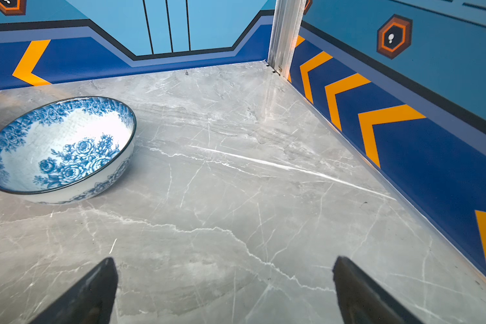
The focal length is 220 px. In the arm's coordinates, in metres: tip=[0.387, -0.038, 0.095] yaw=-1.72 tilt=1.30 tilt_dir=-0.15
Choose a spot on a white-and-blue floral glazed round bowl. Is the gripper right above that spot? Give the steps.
White-and-blue floral glazed round bowl: at (58, 155)
Spot straight below the gripper: (219, 318)
Error right in the picture: about -0.174 m
Error up in the picture: about 0.131 m
Picture right, in the arm's axes = (cos(yaw), sin(yaw)) = (cos(-1.72), sin(-1.72)) = (-0.149, -0.989)
Picture up, in the arm's axes = (-sin(yaw), cos(yaw)) = (0.989, -0.149)
Move = error right * picture right + error up * picture up = -0.174 * (-0.149, -0.989) + 0.131 * (0.989, -0.149) = (0.155, 0.153) m
Target = tip + move = (0.387, -0.038) + (0.155, 0.153) = (0.542, 0.115) m
Length of the move = sqrt(0.155^2 + 0.153^2) = 0.218 m
Lined up (within 0.02 m)? 0.218 >= 0.02, so no
